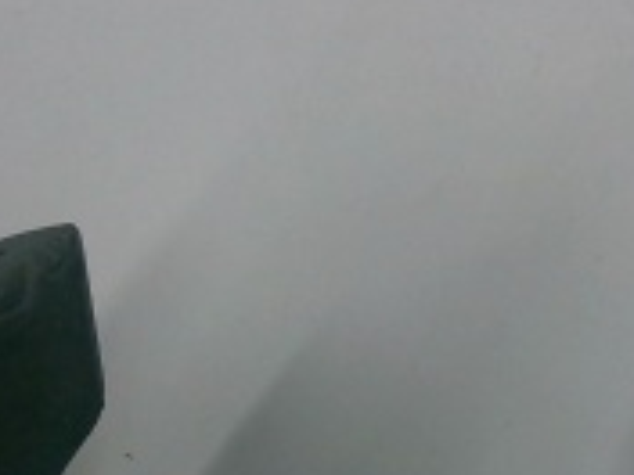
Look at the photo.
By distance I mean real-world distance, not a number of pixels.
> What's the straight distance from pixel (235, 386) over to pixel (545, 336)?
about 4.7 cm
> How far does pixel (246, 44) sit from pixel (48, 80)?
about 3.9 cm
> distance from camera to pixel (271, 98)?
about 14.8 cm
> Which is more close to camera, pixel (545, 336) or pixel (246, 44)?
pixel (545, 336)
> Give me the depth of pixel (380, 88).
about 14.6 cm
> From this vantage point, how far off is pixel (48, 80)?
about 15.9 cm
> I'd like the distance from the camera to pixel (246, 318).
about 12.4 cm
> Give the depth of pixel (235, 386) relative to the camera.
about 11.8 cm
